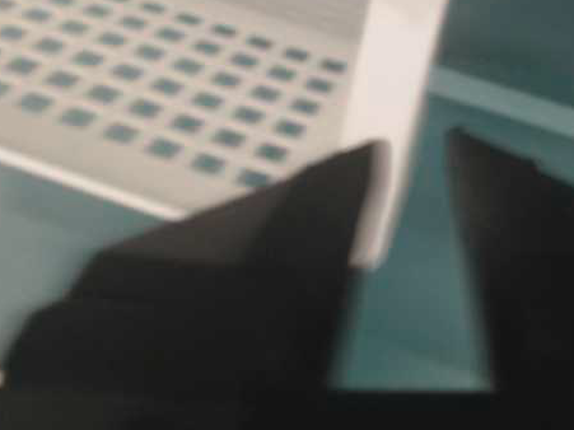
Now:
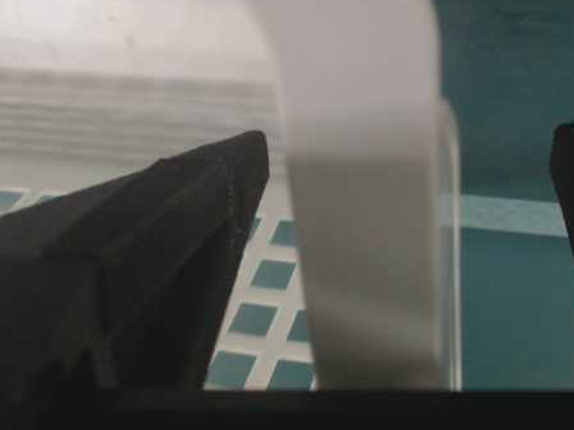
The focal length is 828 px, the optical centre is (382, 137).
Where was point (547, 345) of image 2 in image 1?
[439, 194]
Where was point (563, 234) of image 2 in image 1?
[471, 108]
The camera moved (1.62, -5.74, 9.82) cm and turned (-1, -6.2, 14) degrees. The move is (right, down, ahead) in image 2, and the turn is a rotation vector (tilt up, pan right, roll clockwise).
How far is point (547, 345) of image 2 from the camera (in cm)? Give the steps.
Match in image 1: (439, 194)
Lens distortion: small
Corrected for the turn = (439, 194) rotated by (1, 6.2, -14) degrees = (540, 154)
Shift in y = 154 − 345 = -191 px
Pixels from centre = 154 − 137 = 17 px
Depth = (focal length × move down − pixels from centre × move ahead) / shift = (828 × (-5.74) − 17 × 9.82) / (-191) = (-4752.72 − 166.94) / (-191) = -4919.66 / (-191) = 25.8 cm
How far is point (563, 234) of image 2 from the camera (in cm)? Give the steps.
Match in image 1: (471, 108)
Lens distortion: small
Corrected for the turn = (471, 108) rotated by (1, 6.2, -14) degrees = (551, 61)
Shift in y = 61 − 234 = -173 px
Pixels from centre = 61 − 137 = -76 px
Depth = (focal length × move down − pixels from centre × move ahead) / shift = (828 × (-5.74) − (-76) × 9.82) / (-173) = (-4752.72 − (-746.32)) / (-173) = -4006.4 / (-173) = 23.2 cm
